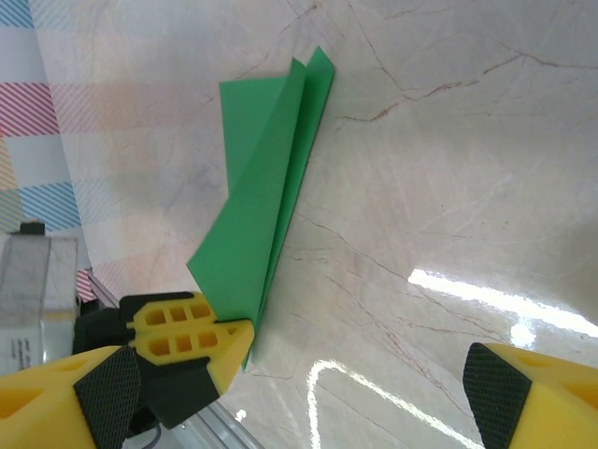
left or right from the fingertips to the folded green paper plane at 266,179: left
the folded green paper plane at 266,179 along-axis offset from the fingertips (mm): 92
